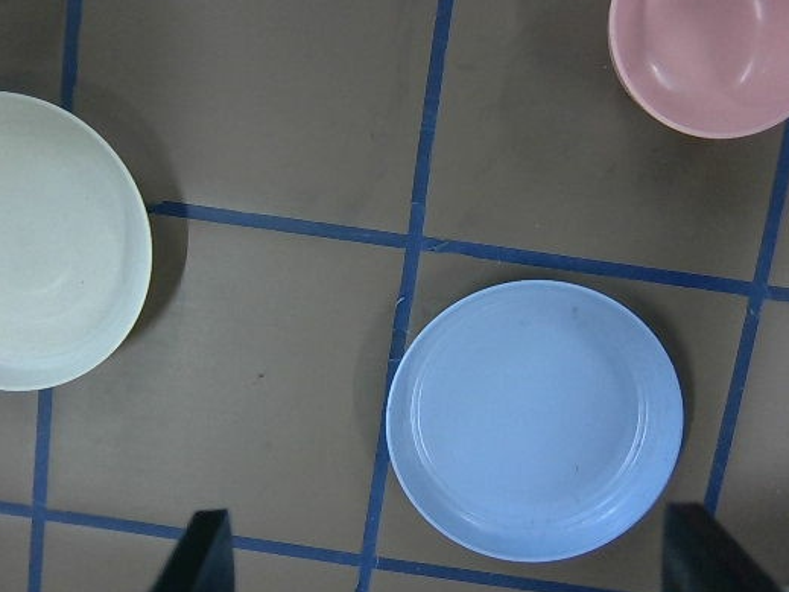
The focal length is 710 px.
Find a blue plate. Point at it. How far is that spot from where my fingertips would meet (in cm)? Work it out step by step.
Where the fingertips would meet: at (442, 522), depth ≈ 16.0 cm
Blue plate: at (535, 422), depth ≈ 50.3 cm
Forward = object depth − fingertip depth = 50.3 − 16.0 = 34.3 cm
Right of the fingertips ≈ 9.1 cm
Down from the fingertips ≈ 5.2 cm
Total distance = √(forward² + right² + down²) = √(34.3² + 9.1² + 5.2²) = 35.9 cm
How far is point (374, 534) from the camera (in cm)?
52.4
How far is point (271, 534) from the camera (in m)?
0.526
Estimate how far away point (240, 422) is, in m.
0.513
